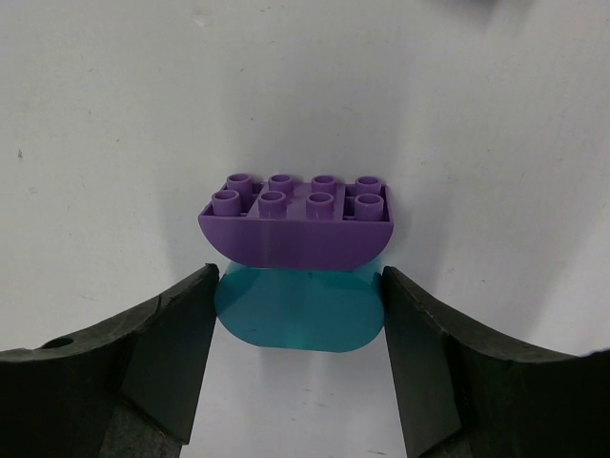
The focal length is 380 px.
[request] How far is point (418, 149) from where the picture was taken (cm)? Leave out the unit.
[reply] 13.4
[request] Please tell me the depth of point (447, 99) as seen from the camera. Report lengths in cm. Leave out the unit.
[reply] 12.5
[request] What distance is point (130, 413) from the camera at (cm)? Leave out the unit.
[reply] 7.7
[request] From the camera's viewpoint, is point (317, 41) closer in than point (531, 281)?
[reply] Yes.
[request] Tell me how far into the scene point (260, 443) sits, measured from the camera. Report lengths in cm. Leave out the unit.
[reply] 23.3
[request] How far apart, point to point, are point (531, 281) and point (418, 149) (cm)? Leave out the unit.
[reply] 7.6
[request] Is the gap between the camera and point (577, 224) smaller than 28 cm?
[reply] Yes.
